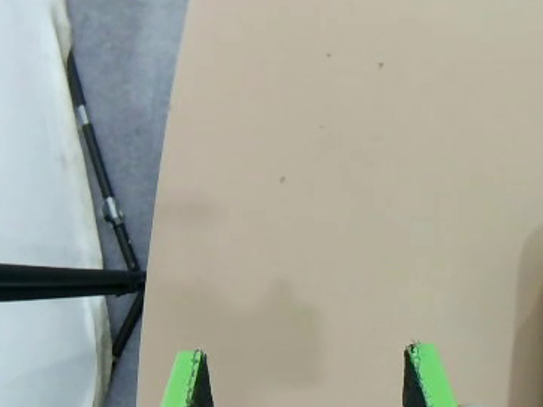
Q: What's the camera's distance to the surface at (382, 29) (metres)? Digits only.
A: 0.336
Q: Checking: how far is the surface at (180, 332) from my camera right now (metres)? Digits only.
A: 0.324
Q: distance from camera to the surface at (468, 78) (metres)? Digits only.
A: 0.328
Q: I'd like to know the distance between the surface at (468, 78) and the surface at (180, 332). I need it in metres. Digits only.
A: 0.243
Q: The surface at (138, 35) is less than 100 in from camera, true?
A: yes
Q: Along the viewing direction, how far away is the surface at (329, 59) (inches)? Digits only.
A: 13.2
